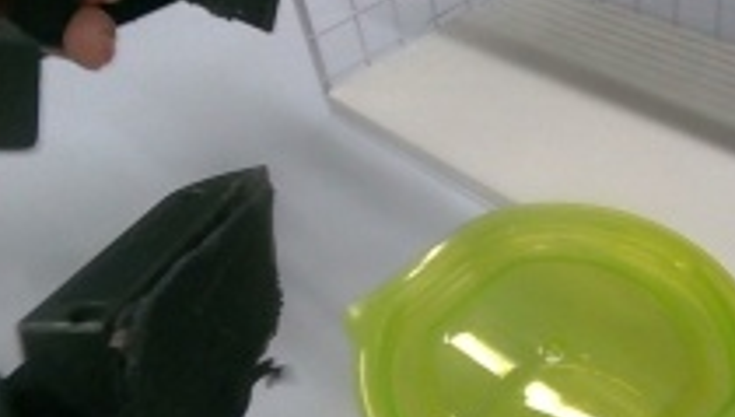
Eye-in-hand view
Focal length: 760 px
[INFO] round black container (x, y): round black container not visible
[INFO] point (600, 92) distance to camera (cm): 35.1
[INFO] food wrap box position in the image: can't see any food wrap box
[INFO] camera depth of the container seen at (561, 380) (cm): 19.5
